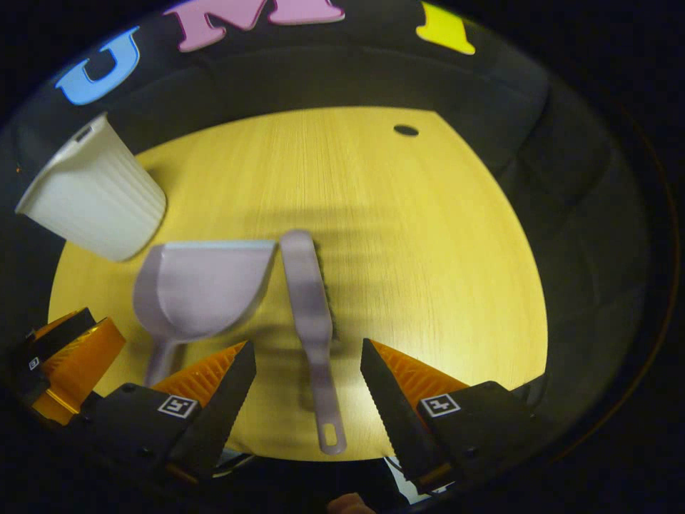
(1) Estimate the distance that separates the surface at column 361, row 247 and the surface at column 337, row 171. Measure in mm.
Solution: About 137 mm
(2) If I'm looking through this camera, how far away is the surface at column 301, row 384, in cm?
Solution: About 19.4 cm
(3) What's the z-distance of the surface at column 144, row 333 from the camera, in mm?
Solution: About 202 mm
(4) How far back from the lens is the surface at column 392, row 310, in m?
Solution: About 0.226 m
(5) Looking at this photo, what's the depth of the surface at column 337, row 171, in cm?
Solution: About 30.5 cm
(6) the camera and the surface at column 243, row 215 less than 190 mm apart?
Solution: No
